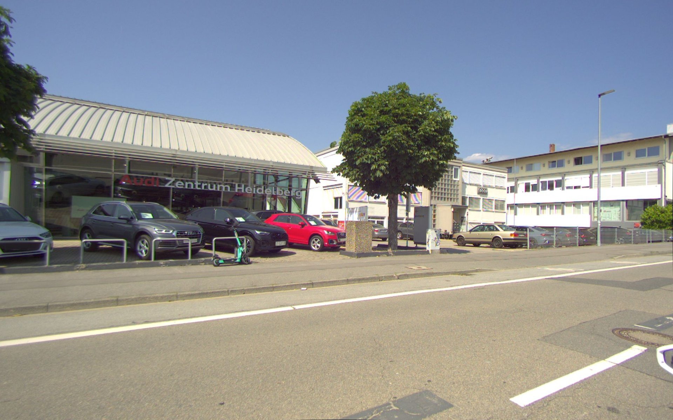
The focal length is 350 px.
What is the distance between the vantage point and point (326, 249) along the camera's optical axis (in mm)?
14494

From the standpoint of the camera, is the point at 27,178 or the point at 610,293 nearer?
the point at 610,293

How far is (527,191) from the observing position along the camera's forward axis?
5252 centimetres

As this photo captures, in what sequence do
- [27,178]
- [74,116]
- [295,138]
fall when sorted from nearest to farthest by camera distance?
[27,178] < [74,116] < [295,138]

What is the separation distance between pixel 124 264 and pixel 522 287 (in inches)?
389

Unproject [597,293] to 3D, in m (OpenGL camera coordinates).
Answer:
(5.22, -1.58, -6.97)

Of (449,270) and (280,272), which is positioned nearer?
(280,272)

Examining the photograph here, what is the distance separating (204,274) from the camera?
8.69m

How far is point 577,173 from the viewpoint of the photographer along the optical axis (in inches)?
1849

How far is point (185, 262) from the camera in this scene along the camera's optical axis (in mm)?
9885

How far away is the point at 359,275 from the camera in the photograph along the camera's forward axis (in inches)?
363

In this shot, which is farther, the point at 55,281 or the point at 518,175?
the point at 518,175

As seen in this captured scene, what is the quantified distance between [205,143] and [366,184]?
9.33 m

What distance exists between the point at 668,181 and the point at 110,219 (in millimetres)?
55456

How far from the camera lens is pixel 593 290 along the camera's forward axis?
7.24 m

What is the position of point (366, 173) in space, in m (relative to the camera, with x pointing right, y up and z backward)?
(1.05, 1.47, -13.42)

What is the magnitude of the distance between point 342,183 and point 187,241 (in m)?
24.6

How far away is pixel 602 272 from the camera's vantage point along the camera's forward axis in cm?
1017

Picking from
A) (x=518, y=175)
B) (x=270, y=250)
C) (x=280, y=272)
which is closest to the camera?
(x=280, y=272)

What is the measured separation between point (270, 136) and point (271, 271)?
16.5m

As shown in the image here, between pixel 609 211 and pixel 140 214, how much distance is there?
52.2m

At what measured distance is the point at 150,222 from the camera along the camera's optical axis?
33.0 ft

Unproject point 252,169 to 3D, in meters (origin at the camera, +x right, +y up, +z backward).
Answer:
(-4.48, 2.12, -17.85)
